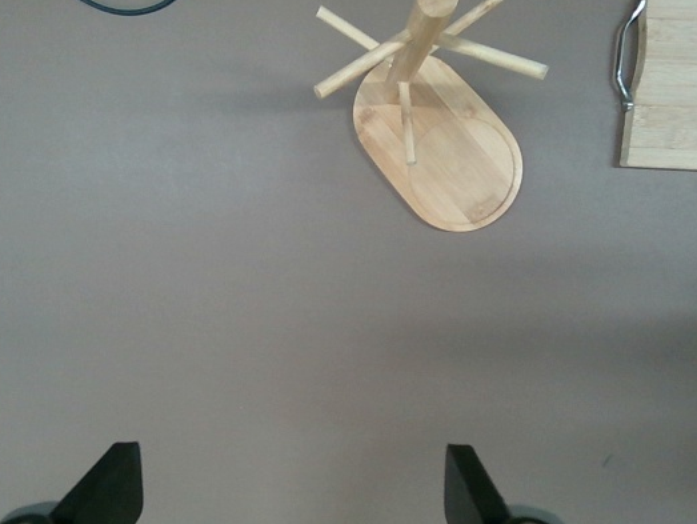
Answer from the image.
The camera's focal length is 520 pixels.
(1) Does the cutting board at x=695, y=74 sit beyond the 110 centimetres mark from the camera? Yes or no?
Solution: No
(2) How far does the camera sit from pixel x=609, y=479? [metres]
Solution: 0.646 metres.
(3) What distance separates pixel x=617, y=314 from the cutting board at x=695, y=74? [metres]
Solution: Somewhere around 0.274 metres.
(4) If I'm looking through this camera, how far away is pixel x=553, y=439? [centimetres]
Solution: The camera is 64.0 centimetres from pixel x=553, y=439.
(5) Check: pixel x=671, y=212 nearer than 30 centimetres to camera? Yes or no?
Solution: No
